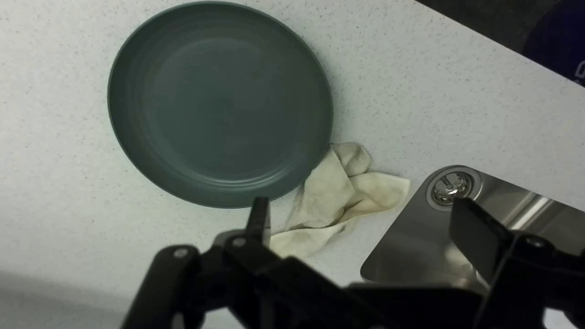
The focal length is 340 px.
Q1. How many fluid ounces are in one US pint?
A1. There are 16 US fluid ounces in one US pint.

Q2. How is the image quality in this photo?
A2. The photo is a bit soft and grainy, but the main objects are still easy to make out.

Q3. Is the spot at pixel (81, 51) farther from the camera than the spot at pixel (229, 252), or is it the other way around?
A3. The spot at pixel (81, 51).

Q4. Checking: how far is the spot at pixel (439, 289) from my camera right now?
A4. Approx. 10 cm.

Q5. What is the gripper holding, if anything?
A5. The gripper doesn't appear to be holding anything.

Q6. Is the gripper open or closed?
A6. It is open.

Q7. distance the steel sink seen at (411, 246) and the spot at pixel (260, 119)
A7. Approx. 44 cm.

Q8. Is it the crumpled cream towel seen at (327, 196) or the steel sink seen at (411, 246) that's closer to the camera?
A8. The crumpled cream towel.

